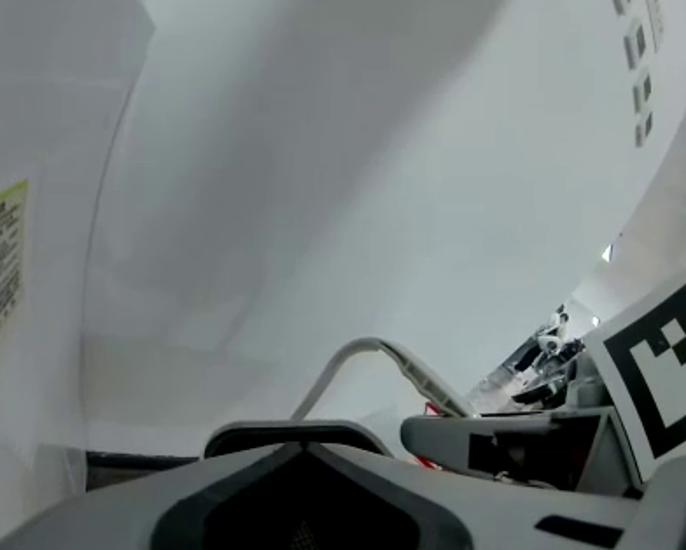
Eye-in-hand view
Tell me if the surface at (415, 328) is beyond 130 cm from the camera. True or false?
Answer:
False.
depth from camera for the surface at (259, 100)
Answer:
~21.0 cm.
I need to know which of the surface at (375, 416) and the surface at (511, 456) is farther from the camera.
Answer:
The surface at (375, 416).
